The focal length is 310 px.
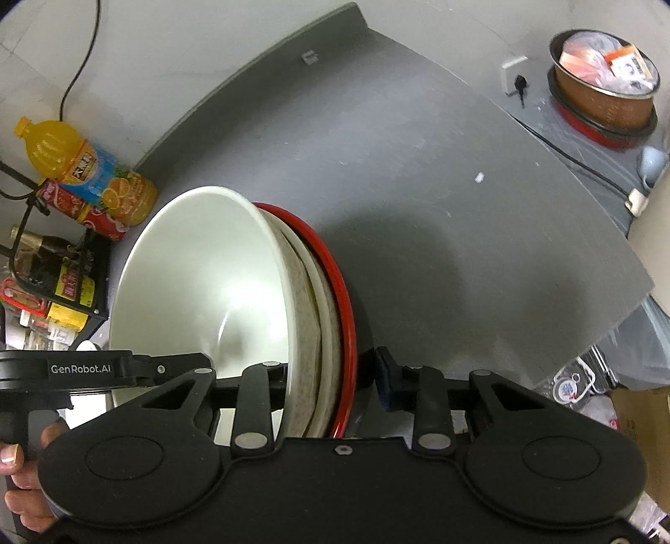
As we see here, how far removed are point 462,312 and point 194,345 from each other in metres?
0.177

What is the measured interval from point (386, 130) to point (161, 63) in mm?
347

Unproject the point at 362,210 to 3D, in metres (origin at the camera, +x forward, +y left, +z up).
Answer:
(0.246, -0.015, 0.051)

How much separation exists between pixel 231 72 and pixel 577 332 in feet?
1.677

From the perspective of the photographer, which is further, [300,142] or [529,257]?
[300,142]

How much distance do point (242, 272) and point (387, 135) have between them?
7.17 inches

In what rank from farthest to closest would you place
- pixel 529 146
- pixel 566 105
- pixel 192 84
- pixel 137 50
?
1. pixel 566 105
2. pixel 192 84
3. pixel 137 50
4. pixel 529 146

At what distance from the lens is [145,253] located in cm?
15.5

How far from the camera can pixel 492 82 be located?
52.8 cm

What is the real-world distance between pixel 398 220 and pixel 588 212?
0.146 m

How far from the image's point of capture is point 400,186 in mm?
238

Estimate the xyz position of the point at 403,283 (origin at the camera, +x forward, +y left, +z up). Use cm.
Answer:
(21.1, -4.1, -0.6)

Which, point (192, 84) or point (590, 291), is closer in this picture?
point (590, 291)

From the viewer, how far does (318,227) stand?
25.9cm

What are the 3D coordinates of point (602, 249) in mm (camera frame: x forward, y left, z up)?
(155, -175, 17)

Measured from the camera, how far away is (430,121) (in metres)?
0.248

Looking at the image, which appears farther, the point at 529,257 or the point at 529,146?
the point at 529,146

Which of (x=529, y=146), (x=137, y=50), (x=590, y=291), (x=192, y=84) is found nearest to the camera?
(x=590, y=291)

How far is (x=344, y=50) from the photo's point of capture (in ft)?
1.161

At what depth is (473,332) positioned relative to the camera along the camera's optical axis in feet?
0.590

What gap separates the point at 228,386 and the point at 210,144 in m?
0.427

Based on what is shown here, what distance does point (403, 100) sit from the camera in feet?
0.887

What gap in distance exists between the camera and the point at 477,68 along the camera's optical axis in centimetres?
49.0
